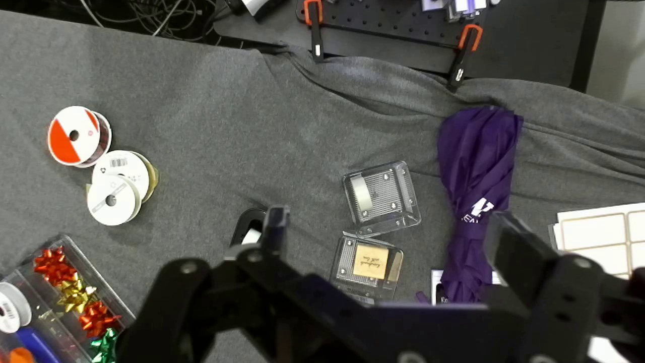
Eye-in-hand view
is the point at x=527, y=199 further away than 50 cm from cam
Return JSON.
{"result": true}

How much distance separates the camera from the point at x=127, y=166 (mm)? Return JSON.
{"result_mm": 614}

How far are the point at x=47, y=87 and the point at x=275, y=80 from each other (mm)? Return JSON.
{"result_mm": 400}

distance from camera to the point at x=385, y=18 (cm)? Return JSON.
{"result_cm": 59.7}

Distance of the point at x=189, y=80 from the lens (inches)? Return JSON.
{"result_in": 24.8}

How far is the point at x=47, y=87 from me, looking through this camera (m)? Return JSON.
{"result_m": 0.642}

